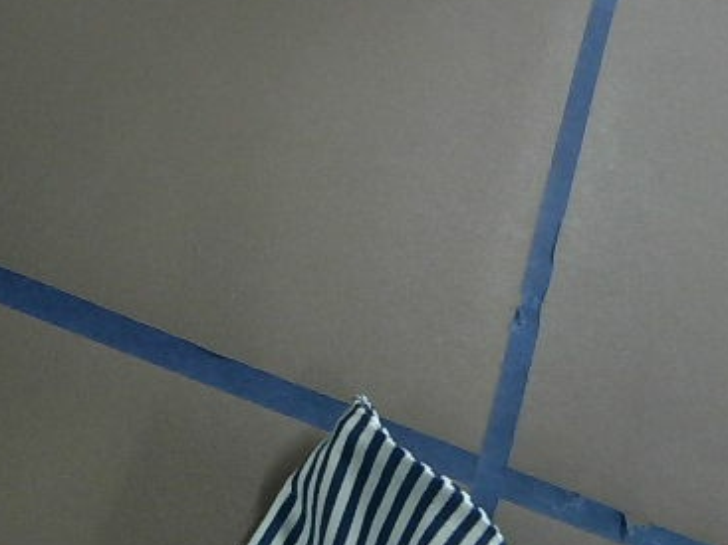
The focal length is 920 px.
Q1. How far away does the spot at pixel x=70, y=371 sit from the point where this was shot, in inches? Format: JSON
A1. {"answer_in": 10.8}

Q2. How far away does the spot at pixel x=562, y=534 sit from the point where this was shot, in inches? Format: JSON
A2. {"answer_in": 11.7}

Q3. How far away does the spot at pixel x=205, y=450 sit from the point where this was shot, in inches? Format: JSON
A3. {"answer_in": 10.9}

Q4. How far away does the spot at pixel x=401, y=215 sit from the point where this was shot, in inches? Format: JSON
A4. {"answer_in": 12.4}

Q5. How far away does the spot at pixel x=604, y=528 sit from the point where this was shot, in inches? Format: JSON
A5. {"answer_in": 11.8}

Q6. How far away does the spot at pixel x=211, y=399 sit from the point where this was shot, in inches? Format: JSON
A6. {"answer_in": 11.1}

